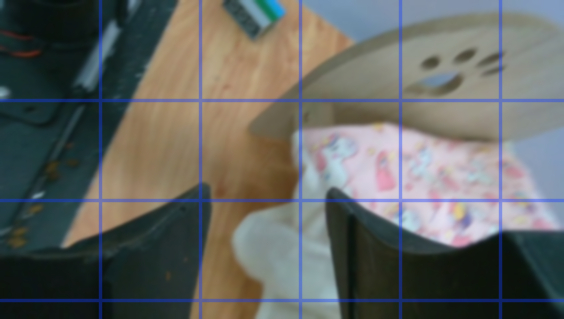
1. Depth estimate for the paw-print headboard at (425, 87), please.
273 millimeters
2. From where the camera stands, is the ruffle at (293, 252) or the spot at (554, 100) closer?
The ruffle at (293, 252)
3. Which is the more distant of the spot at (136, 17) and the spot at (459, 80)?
The spot at (136, 17)
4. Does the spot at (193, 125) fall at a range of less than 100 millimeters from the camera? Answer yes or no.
No
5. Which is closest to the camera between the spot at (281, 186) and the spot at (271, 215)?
The spot at (271, 215)
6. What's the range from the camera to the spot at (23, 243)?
229 millimeters
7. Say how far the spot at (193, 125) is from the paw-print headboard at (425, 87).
242 millimeters
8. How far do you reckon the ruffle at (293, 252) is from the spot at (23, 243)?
219 millimeters
